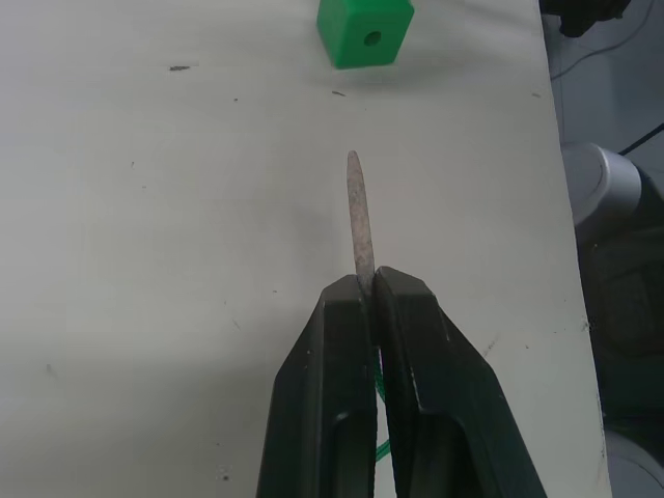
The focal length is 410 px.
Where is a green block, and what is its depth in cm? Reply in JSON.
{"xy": [365, 30], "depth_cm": 15.5}
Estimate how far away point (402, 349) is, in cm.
6.7
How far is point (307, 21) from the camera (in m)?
0.177
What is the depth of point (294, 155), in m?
0.146
